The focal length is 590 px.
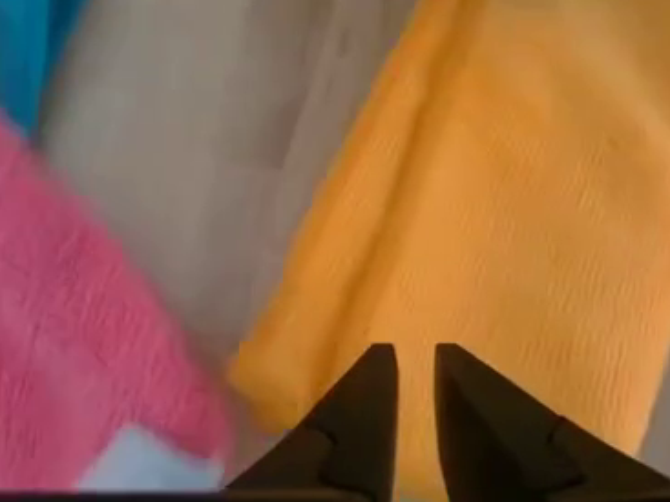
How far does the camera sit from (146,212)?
0.539ft

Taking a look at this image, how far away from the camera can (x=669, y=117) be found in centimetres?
17.0

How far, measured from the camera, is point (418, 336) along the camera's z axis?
0.145 metres

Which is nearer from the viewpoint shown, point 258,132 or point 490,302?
point 490,302

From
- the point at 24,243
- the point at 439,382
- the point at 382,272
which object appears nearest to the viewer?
the point at 439,382

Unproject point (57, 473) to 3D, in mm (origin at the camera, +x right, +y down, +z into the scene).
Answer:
(-62, 50, 135)

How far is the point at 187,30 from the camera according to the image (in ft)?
0.582

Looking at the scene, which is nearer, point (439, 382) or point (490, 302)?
point (439, 382)

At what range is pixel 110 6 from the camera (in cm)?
17.6

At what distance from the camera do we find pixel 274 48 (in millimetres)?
180

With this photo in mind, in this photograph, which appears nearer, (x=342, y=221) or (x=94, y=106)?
(x=342, y=221)

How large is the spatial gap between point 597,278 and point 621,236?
0.015 metres

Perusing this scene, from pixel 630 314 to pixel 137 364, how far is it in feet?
0.400

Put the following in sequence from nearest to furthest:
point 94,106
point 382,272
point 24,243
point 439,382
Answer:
point 439,382, point 24,243, point 382,272, point 94,106

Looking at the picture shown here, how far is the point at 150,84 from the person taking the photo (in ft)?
0.565

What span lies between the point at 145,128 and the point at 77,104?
0.019 m

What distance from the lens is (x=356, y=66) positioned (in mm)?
182

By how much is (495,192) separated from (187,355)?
0.293ft

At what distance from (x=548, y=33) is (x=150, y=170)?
0.122m

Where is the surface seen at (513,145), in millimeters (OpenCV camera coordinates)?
(50, -30, 164)

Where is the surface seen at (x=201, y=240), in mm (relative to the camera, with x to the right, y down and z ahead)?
(-36, -3, 164)

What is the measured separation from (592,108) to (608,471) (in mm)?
135

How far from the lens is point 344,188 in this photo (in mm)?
151
